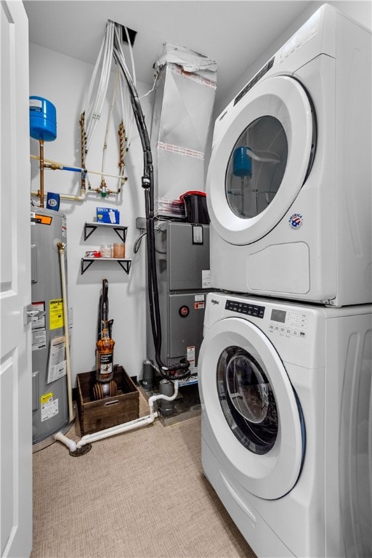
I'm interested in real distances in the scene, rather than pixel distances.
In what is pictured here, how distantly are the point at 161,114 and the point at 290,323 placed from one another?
2042mm

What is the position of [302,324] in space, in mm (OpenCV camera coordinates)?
(330, 129, 671)

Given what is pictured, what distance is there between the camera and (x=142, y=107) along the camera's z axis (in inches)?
88.9

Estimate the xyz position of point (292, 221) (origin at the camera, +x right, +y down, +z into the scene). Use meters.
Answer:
(0.33, -0.18, 0.73)

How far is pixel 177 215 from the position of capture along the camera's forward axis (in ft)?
6.75

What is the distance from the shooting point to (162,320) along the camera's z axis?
6.03ft

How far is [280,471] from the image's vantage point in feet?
2.27

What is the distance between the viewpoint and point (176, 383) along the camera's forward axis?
5.75ft

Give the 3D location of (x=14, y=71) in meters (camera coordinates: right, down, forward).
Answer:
(-0.55, -0.67, 0.76)

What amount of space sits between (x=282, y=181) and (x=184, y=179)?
152 cm

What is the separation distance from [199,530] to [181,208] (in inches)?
78.5

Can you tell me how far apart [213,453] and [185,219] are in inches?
63.5

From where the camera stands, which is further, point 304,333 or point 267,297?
point 267,297

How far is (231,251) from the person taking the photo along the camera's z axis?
1015 millimetres

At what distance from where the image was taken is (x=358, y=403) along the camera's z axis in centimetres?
71

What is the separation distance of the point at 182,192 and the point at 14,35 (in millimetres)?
1439

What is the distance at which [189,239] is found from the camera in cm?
181

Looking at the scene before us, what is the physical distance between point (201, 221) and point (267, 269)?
1212 millimetres

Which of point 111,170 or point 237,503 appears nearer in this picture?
point 237,503

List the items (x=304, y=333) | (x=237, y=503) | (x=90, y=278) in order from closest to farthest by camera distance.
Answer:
1. (x=304, y=333)
2. (x=237, y=503)
3. (x=90, y=278)

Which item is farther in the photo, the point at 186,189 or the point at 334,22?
the point at 186,189

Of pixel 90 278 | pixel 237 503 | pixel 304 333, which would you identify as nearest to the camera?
pixel 304 333

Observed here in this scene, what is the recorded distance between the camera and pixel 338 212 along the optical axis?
69cm
